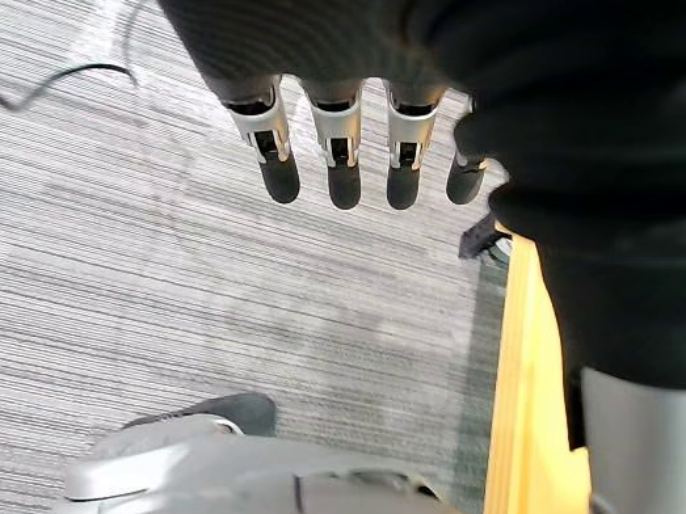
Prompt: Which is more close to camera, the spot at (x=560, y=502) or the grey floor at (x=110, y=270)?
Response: The spot at (x=560, y=502).

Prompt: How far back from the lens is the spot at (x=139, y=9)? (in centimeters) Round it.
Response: 69 cm.

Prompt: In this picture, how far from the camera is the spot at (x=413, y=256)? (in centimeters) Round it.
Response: 65 cm.

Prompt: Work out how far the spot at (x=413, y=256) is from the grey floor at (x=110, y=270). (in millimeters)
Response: 437 mm.

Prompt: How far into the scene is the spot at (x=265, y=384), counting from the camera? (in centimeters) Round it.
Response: 55 cm.

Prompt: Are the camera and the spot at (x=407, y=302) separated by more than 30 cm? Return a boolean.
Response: True

